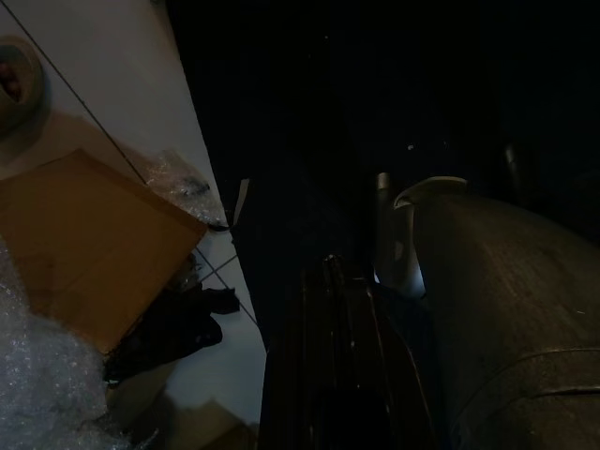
The point at (149, 160) lies at roughly 0.651 m from the camera.
The point at (391, 355) lies at roughly 0.070 m from the camera.
The point at (57, 79) lies at roughly 0.639 m from the camera.
